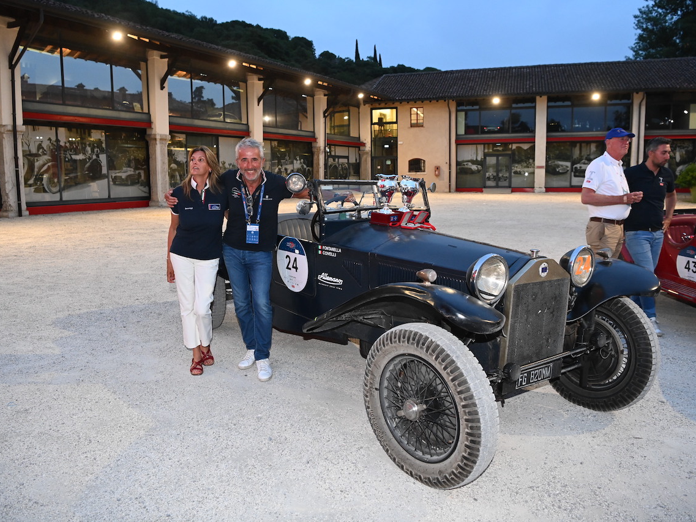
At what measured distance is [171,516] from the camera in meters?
2.51

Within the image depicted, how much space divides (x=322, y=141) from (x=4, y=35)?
1625cm

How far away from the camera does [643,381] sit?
3.34m

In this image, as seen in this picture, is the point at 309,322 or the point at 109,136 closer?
the point at 309,322

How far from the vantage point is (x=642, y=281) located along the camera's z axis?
348cm

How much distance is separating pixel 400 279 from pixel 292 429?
1149 mm

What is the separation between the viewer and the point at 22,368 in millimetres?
4377

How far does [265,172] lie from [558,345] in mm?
2389

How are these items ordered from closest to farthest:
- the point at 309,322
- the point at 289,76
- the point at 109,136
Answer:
1. the point at 309,322
2. the point at 109,136
3. the point at 289,76

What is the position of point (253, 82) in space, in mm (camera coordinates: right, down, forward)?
(-4312, -8101, 25104)

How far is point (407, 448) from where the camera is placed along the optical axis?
9.45 ft

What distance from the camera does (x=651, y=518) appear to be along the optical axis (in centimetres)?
246

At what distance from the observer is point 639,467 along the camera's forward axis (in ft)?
9.52

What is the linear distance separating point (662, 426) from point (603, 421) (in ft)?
1.12

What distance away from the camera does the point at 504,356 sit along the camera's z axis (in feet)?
9.81

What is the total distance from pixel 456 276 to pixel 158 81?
67.7 ft

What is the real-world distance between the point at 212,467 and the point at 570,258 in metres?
2.37

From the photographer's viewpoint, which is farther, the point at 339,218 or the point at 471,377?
the point at 339,218

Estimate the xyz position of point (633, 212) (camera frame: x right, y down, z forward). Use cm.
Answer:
(272, -46, 522)

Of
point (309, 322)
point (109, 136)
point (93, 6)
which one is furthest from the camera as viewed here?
point (93, 6)

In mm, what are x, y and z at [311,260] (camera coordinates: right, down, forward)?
(-282, -5, 4242)

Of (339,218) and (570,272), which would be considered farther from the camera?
(339,218)

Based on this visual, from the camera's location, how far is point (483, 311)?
276 cm
